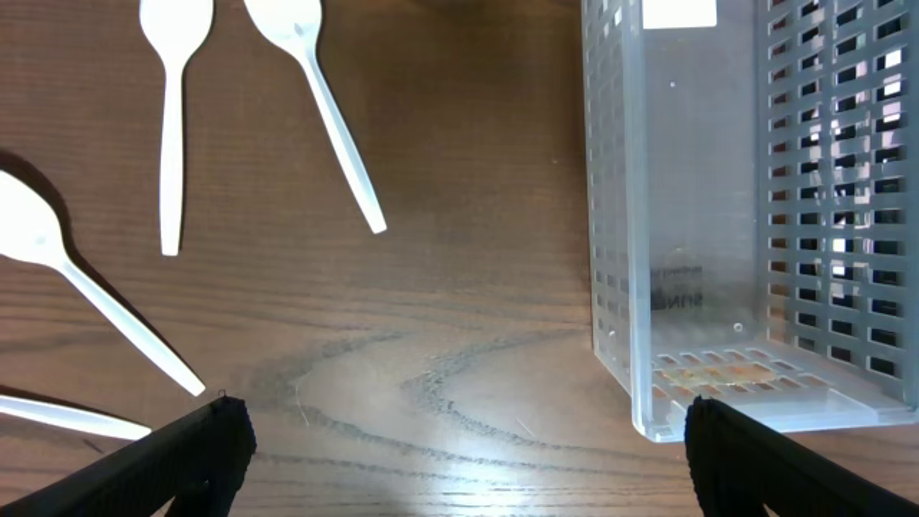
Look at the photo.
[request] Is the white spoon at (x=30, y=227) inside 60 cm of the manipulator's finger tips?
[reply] yes
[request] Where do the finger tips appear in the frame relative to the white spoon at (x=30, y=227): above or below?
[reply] below
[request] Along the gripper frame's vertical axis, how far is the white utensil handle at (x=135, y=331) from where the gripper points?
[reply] down 8.0 cm
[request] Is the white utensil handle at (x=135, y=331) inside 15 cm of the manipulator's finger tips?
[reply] no
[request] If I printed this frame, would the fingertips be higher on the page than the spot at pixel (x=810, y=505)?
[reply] yes
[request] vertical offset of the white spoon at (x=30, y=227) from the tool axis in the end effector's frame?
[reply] down 2.2 cm
